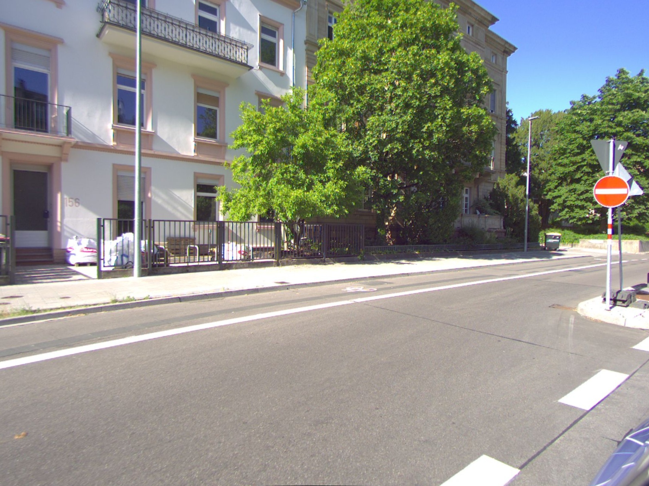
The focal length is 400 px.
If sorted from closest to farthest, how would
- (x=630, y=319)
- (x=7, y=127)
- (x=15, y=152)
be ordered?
(x=630, y=319) → (x=7, y=127) → (x=15, y=152)

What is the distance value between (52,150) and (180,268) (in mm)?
6477

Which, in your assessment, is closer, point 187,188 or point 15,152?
point 15,152

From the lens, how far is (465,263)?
54.9 feet

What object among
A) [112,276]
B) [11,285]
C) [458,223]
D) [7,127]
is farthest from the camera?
[458,223]

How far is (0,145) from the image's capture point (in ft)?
40.7

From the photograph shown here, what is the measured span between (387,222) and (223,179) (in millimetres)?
7916

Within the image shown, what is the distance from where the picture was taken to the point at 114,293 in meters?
8.37

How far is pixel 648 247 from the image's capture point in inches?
1299

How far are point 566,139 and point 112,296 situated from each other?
39.8 meters

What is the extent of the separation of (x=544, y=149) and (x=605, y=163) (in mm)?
11876

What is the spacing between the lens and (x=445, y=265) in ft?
51.1

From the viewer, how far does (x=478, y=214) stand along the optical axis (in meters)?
25.3

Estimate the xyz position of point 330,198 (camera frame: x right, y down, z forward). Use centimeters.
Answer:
(22, -153, 1431)

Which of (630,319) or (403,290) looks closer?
(630,319)

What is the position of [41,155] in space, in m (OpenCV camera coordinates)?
(-9.52, -2.85, 13.31)

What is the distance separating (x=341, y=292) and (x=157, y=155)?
33.7 feet

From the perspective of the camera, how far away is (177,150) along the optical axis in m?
16.3

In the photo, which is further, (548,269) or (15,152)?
(548,269)

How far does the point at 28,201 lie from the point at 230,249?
7058mm

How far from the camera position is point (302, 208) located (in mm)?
14122

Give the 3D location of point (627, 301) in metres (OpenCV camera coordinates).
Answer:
(6.16, 1.14, 8.34)

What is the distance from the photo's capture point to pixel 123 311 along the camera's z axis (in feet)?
23.2
